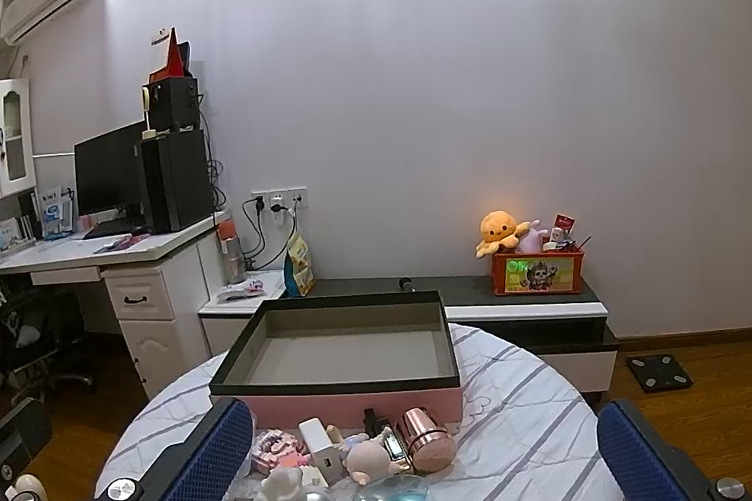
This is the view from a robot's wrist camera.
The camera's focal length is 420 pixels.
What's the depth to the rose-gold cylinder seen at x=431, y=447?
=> 35.6 cm
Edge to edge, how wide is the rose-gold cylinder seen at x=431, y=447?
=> 3.9 cm
